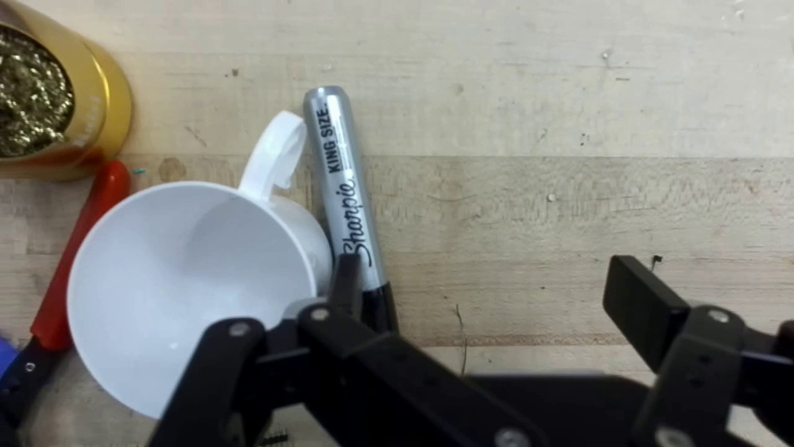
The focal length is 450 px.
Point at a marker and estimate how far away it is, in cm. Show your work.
Pixel: (352, 195)
Opposite edges: (325, 217), (370, 206)
Size in pixels = √((370 - 325)² + (217 - 206)²) = 46 px
Real size ≈ 2.0 cm
Distance = focal length × real size / size in pixels = 450 × 2.0 / 46 = 19.6 cm
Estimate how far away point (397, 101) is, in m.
0.214
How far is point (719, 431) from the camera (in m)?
0.072
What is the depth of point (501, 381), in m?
0.095
